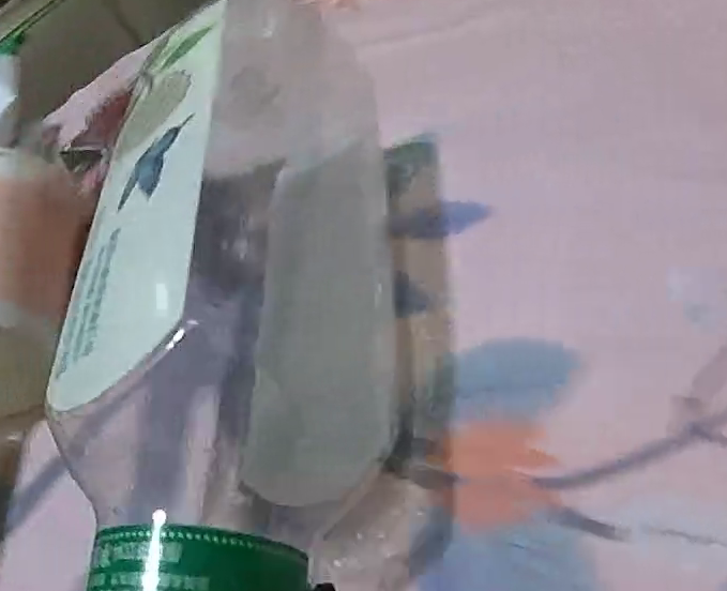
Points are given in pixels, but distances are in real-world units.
point-to-point distance pixel <237, 348>–pixel <609, 112>: 15 centimetres
viewer distance to pixel <417, 100>: 24 centimetres
direct distance pixel <428, 589>–pixel <664, 9>: 23 centimetres
camera-to-pixel <86, 305> distance: 12 centimetres
pixel <664, 9> distance to camera: 22 centimetres
farther of pixel <609, 112> and pixel <428, 589>: pixel <609, 112>
sensor-to-pixel <439, 557> distance: 13 centimetres
